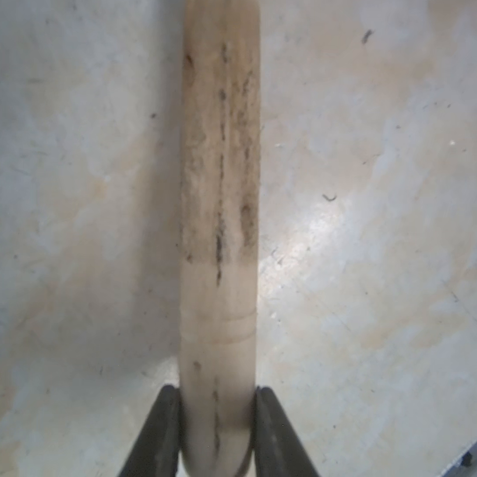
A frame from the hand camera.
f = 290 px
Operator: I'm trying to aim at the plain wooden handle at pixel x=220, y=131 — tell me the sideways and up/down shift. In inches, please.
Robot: right 0 and up 3
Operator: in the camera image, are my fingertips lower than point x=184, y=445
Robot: no
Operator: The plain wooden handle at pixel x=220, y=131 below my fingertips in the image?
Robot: no
